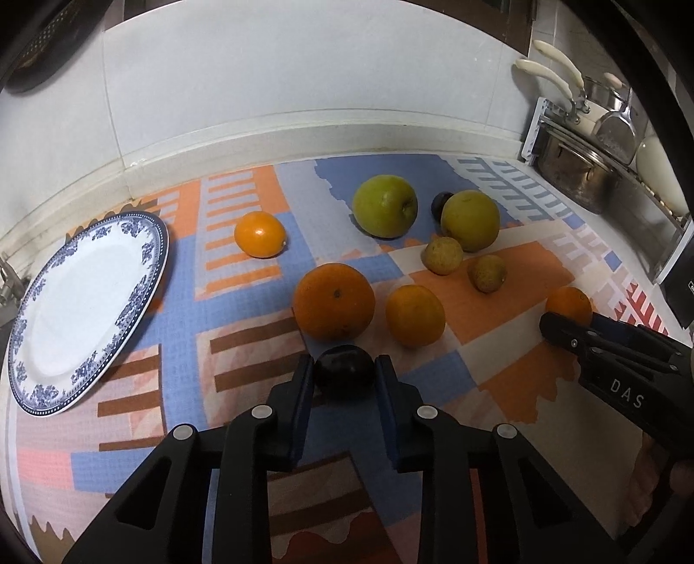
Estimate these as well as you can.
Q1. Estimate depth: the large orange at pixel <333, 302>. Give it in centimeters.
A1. 12.1 centimeters

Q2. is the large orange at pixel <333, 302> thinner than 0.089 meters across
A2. yep

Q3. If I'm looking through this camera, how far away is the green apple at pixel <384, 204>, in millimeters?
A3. 173 millimeters

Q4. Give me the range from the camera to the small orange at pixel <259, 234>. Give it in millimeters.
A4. 166 millimeters

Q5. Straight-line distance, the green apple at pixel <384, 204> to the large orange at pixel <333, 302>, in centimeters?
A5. 9.0 centimeters

